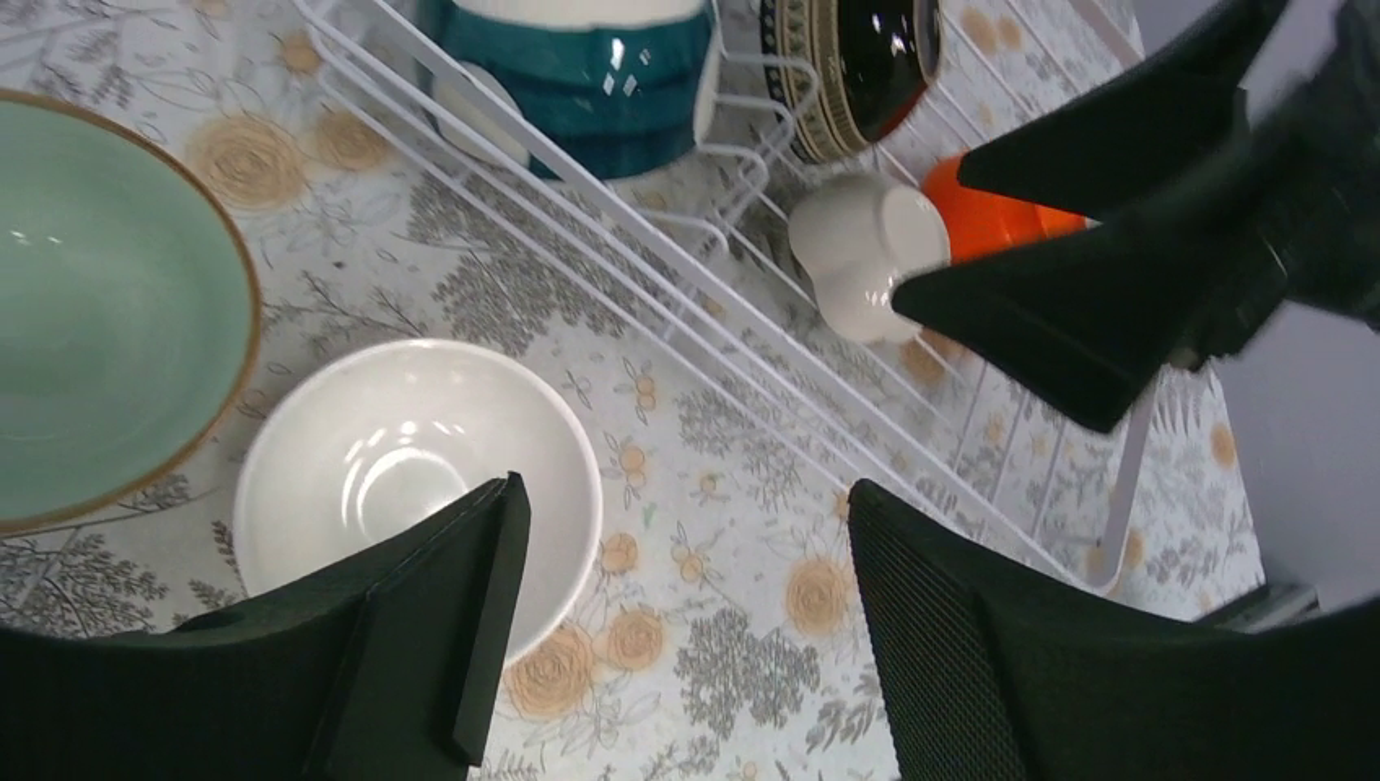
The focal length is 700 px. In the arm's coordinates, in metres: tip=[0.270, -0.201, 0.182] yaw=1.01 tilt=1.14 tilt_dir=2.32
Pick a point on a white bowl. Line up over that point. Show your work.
White bowl: pixel (423, 415)
Spot straight below the gripper: (486, 510)
Error right in the image ≈ -0.030 m
Error up in the image ≈ 0.036 m
Image right, in the arm's axes = (cos(yaw), sin(yaw)) = (cos(1.01), sin(1.01)) = (0.532, 0.847)
Image up, in the arm's axes = (-sin(yaw), cos(yaw)) = (-0.847, 0.532)
Move = error right * image right + error up * image up = -0.030 * (0.532, 0.847) + 0.036 * (-0.847, 0.532) = (-0.046, -0.006) m
New position = tip + move = (0.270, -0.201) + (-0.046, -0.006) = (0.224, -0.207) m
Length of the move = sqrt((-0.046)^2 + (-0.006)^2) = 0.046 m
Lined up before moving (within 0.02 m)? 0.046 >= 0.02, so no
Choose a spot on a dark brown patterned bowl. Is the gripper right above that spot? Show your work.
Dark brown patterned bowl: pixel (869, 41)
Spot straight below the gripper: (486, 510)
Error right in the image ≈ 0.127 m
Error up in the image ≈ 0.202 m
Image right, in the arm's axes = (cos(yaw), sin(yaw)) = (cos(1.01), sin(1.01)) = (0.532, 0.847)
Image up, in the arm's axes = (-sin(yaw), cos(yaw)) = (-0.847, 0.532)
Move = error right * image right + error up * image up = 0.127 * (0.532, 0.847) + 0.202 * (-0.847, 0.532) = (-0.104, 0.215) m
New position = tip + move = (0.270, -0.201) + (-0.104, 0.215) = (0.166, 0.014) m
Length of the move = sqrt((-0.104)^2 + 0.215^2) = 0.239 m
Lined up (within 0.02 m)? 0.239 >= 0.02, so no
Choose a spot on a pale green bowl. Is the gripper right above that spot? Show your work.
Pale green bowl: pixel (127, 267)
Spot straight below the gripper: (486, 510)
Error right in the image ≈ -0.127 m
Error up in the image ≈ 0.074 m
Image right, in the arm's axes = (cos(yaw), sin(yaw)) = (cos(1.01), sin(1.01)) = (0.532, 0.847)
Image up, in the arm's axes = (-sin(yaw), cos(yaw)) = (-0.847, 0.532)
Move = error right * image right + error up * image up = -0.127 * (0.532, 0.847) + 0.074 * (-0.847, 0.532) = (-0.130, -0.068) m
New position = tip + move = (0.270, -0.201) + (-0.130, -0.068) = (0.140, -0.269) m
Length of the move = sqrt((-0.130)^2 + (-0.068)^2) = 0.147 m
Lined up (within 0.02 m)? 0.147 >= 0.02, so no
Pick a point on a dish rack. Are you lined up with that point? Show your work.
Dish rack: pixel (879, 402)
Spot straight below the gripper: (486, 510)
Error right in the image ≈ 0.227 m
Error up in the image ≈ 0.068 m
Image right, in the arm's axes = (cos(yaw), sin(yaw)) = (cos(1.01), sin(1.01)) = (0.532, 0.847)
Image up, in the arm's axes = (-sin(yaw), cos(yaw)) = (-0.847, 0.532)
Move = error right * image right + error up * image up = 0.227 * (0.532, 0.847) + 0.068 * (-0.847, 0.532) = (0.063, 0.228) m
New position = tip + move = (0.270, -0.201) + (0.063, 0.228) = (0.333, 0.027) m
Length of the move = sqrt(0.063^2 + 0.228^2) = 0.237 m
Lined up (within 0.02 m)? 0.237 >= 0.02, so no
